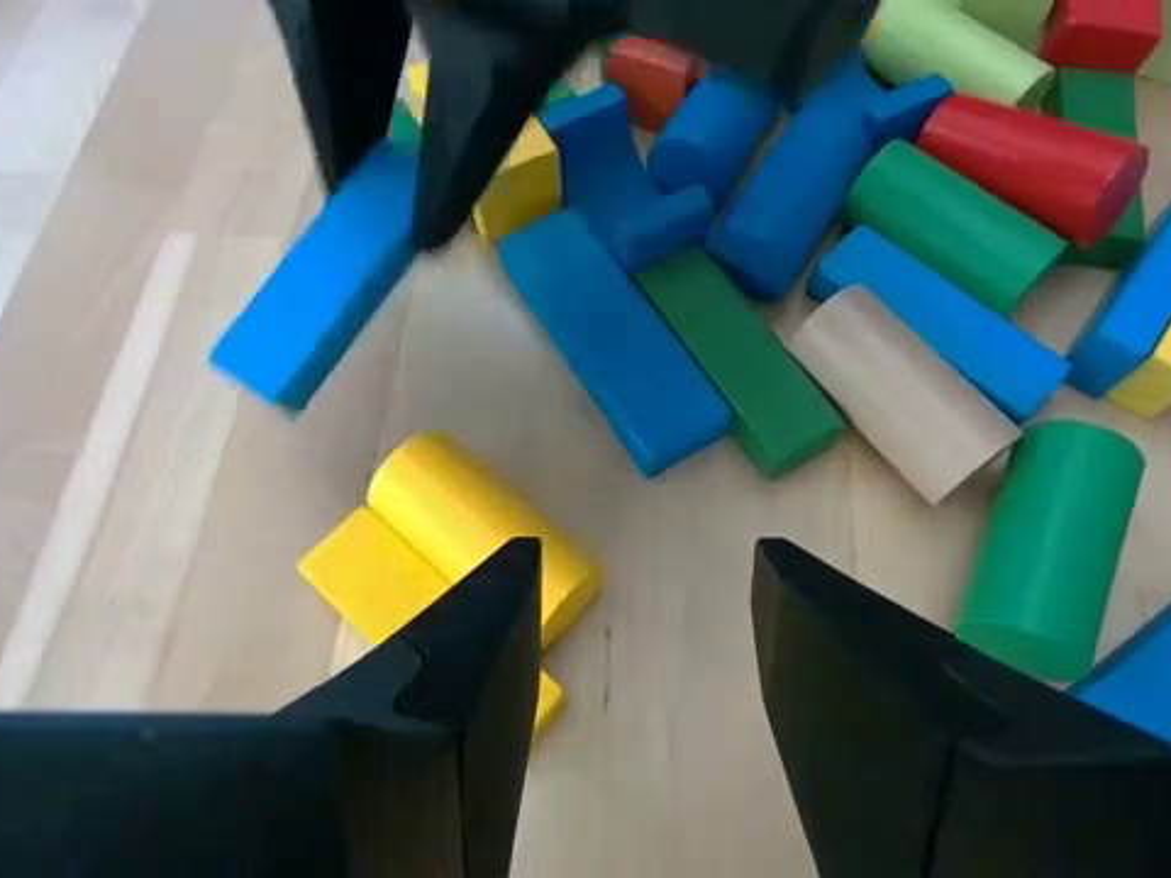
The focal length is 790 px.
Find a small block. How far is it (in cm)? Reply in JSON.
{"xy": [281, 349], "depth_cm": 19.1}
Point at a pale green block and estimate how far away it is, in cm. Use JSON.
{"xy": [925, 37], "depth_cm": 26.9}
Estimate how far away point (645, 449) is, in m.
0.221
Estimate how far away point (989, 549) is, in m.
0.201
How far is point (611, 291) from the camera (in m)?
0.242
